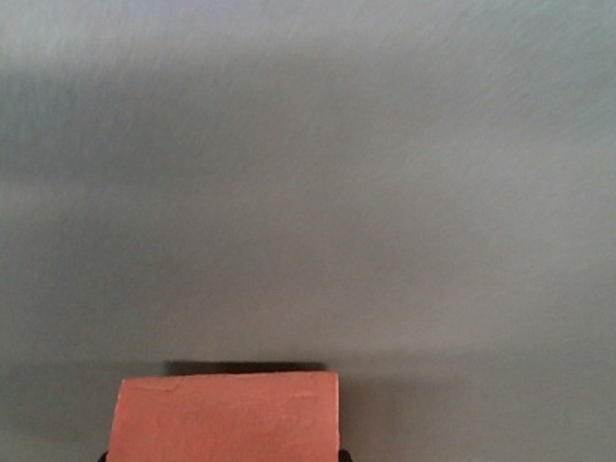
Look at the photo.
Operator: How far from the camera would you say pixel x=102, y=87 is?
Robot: 14.9 cm
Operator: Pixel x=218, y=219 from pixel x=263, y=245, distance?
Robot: 1.4 cm
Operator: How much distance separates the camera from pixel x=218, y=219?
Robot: 16.0 cm
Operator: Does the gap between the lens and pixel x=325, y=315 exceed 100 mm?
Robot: yes
